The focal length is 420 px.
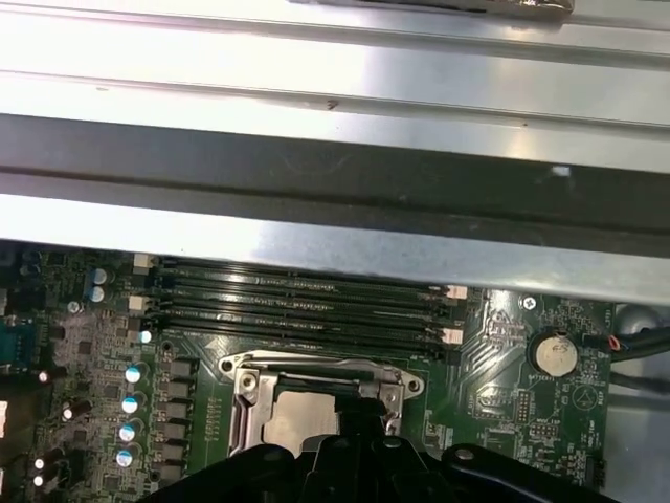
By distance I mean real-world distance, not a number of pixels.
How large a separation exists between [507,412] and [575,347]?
47mm

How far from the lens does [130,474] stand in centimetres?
21.0

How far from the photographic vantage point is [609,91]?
8.91 inches

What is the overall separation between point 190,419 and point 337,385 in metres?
0.078

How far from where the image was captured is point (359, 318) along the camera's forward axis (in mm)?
206

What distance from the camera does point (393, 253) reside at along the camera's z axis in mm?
59

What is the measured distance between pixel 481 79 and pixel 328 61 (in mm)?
86

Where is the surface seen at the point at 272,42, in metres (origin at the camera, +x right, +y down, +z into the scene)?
(-0.035, -0.120, 0.231)

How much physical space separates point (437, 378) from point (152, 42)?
238mm

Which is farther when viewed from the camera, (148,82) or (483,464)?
(148,82)

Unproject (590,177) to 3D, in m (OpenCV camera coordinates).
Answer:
(0.036, -0.011, 0.057)

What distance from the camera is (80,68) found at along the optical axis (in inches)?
9.08

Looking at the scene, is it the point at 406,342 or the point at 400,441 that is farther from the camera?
the point at 406,342

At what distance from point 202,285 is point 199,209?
0.519ft

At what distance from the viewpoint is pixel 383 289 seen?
20.8 centimetres

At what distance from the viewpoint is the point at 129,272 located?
0.698 feet

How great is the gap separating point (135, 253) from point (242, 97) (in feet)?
0.639

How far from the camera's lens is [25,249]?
0.210 m

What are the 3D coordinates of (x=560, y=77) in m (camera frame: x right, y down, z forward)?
(0.125, -0.100, 0.228)

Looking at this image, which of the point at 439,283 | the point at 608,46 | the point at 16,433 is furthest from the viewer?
the point at 608,46

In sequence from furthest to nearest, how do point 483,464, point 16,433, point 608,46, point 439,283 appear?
point 608,46 → point 16,433 → point 483,464 → point 439,283

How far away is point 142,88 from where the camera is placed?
0.233 meters

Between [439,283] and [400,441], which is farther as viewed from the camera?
[400,441]
